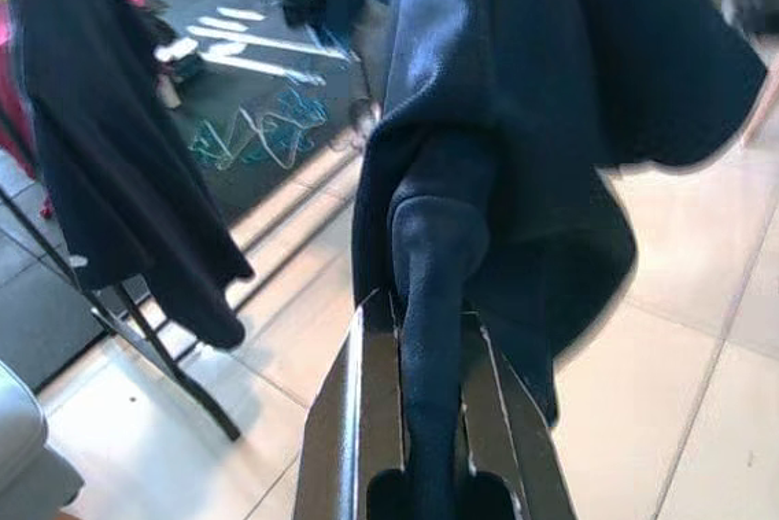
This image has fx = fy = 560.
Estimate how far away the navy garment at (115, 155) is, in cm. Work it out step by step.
Physical size ≈ 19.3 cm
Opposite edges: (47, 185), (175, 130)
Size in pixels = sqrt((175 - 47)^2 + (185 - 130)^2) = 139 px
Depth = focal length * physical size / size in pixels = 560 * 19.3 / 139 = 77.8 cm
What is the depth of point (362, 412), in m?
0.069
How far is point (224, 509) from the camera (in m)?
0.961
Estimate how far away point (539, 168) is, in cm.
10.4
